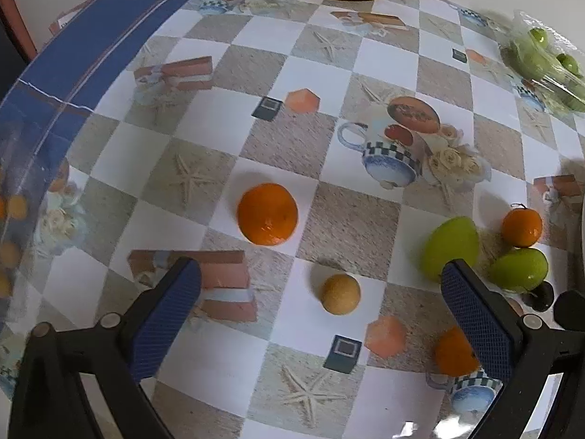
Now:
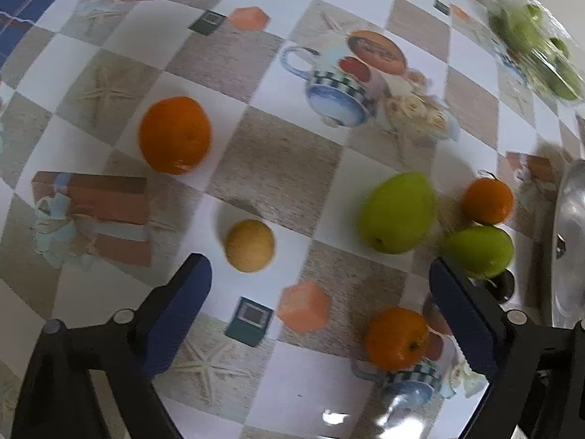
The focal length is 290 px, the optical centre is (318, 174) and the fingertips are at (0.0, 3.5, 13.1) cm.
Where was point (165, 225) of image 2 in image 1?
[265, 286]
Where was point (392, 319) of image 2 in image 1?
[454, 336]
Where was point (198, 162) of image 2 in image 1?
[290, 234]
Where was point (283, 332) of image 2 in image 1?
[371, 359]
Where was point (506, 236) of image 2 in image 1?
[540, 253]
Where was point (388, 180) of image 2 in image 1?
[439, 226]
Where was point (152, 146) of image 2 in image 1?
[252, 225]
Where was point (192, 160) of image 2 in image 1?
[286, 233]
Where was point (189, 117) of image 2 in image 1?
[281, 200]
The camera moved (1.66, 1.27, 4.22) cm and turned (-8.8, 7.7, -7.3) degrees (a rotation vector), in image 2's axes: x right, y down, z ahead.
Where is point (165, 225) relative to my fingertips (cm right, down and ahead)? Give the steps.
Same point in image 1: (265, 286)
Lens distortion: too large to triangulate
Depth by eye ≈ 14.0 cm
Right of the camera ≈ -8.3 cm
Down from the camera ≈ 2.8 cm
From the fingertips = (right, down, depth) - fingertips = (-8.3, 2.8, 14.0) - (0.0, 3.5, 13.1) = (-8.3, -0.7, 0.9) cm
Is that point where the fingertips would close? no
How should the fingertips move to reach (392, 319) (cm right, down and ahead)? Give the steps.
Same point in image 1: (454, 336)
Lens distortion: too large to triangulate
Depth by eye ≈ 13.2 cm
Right of the camera ≈ 3.8 cm
Down from the camera ≈ 7.4 cm
From the fingertips = (right, down, depth) - fingertips = (3.8, 7.4, 13.2) - (0.0, 3.5, 13.1) = (3.8, 3.9, 0.1) cm
Is that point where the fingertips would close? no
